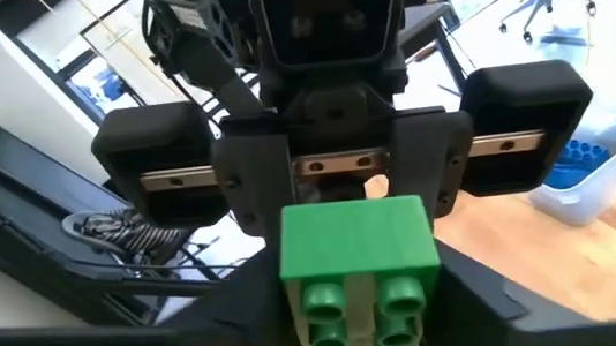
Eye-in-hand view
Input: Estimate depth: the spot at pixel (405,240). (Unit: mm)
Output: 79 millimeters.
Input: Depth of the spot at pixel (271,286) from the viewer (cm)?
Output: 7.8 centimeters.
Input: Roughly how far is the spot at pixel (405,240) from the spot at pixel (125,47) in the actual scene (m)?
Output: 3.303 meters.
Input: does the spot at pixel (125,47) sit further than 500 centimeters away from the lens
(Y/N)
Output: N.
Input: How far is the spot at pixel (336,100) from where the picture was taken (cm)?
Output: 14.1 centimeters.
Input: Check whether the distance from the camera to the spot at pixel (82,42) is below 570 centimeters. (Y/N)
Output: Y.
